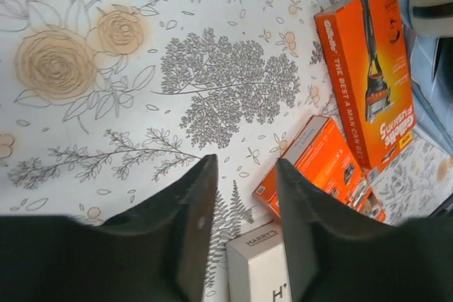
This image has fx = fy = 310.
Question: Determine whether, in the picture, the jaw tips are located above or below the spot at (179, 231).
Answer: above

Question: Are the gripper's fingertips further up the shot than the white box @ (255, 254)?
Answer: yes

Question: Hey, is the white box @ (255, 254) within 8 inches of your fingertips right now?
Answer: yes

